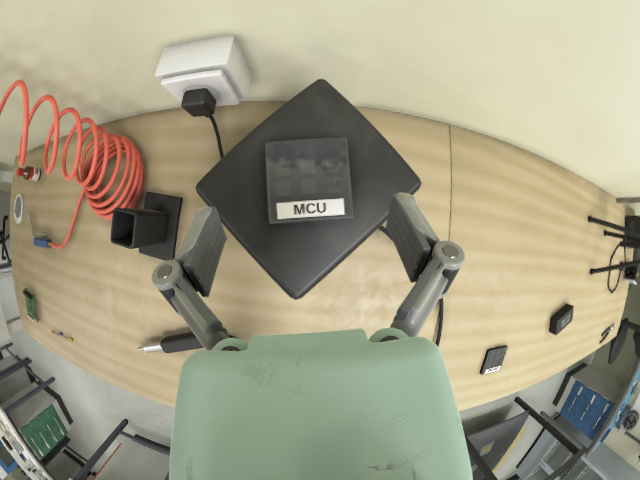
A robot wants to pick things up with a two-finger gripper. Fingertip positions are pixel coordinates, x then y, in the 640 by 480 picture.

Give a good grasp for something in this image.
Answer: [[257, 184], [359, 178]]

